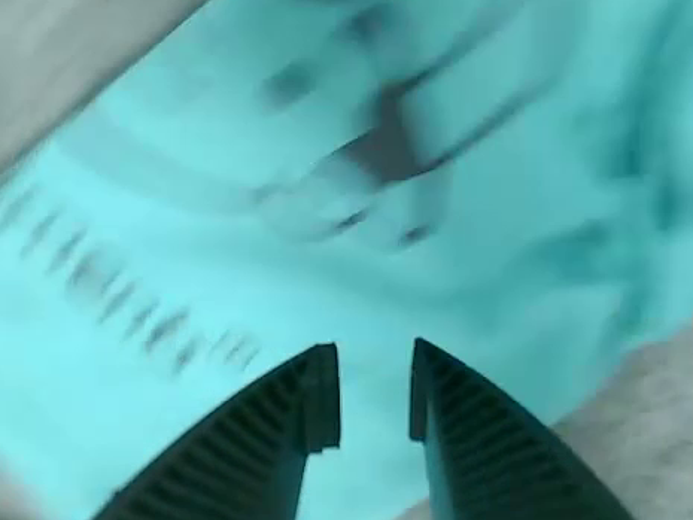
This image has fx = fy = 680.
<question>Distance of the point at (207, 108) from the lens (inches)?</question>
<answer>6.1 in</answer>
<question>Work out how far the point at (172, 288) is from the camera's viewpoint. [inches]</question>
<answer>7.2 in</answer>
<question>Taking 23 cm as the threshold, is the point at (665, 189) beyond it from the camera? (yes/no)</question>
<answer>no</answer>
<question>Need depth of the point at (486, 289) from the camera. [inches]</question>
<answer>7.1 in</answer>
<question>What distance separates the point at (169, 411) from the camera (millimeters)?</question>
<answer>204 mm</answer>
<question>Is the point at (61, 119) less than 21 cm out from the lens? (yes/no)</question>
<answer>yes</answer>
